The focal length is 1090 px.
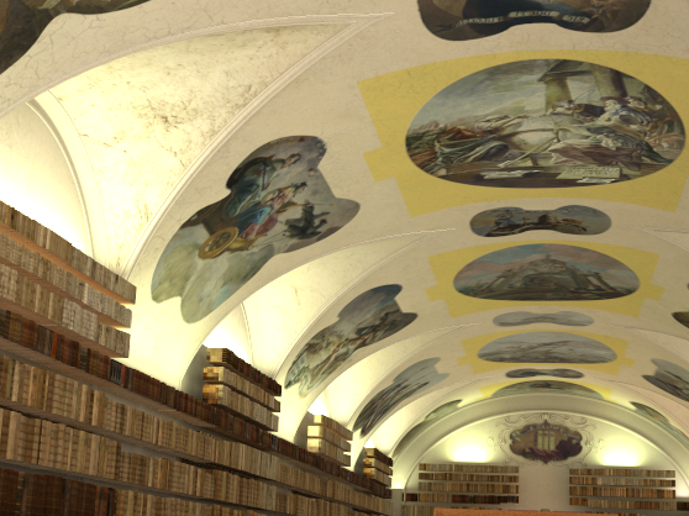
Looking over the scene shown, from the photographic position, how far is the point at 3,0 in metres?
9.24

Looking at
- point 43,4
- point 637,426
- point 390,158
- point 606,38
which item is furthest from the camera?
point 637,426

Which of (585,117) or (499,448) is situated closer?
(585,117)

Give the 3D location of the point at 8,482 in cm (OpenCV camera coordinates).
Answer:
(-324, 216, 1039)

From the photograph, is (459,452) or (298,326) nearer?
(298,326)

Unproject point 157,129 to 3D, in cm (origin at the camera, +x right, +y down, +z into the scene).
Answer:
(-224, -154, 1321)

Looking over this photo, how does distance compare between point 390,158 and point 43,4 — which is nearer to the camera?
point 43,4

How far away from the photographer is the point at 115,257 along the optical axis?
554 inches

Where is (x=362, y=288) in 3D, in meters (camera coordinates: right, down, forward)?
(0.34, 0.59, 21.05)

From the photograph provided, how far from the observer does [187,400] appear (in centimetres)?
1565

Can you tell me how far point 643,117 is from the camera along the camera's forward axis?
1447 cm

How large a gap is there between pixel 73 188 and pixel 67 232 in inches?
23.2

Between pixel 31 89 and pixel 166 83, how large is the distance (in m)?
2.51

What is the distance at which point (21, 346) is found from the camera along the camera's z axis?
1088cm

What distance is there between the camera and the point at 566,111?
48.1 feet

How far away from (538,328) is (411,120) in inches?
564

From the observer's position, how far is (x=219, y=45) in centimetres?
1200

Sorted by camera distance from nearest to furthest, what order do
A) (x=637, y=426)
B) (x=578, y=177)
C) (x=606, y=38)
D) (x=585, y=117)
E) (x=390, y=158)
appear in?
1. (x=606, y=38)
2. (x=585, y=117)
3. (x=390, y=158)
4. (x=578, y=177)
5. (x=637, y=426)

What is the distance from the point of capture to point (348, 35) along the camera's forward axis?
1222 centimetres

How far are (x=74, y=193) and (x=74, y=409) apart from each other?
3.00m

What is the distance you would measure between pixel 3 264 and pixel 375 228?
880 centimetres

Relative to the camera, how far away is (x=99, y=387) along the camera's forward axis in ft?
45.9

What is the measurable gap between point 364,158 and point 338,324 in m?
7.26
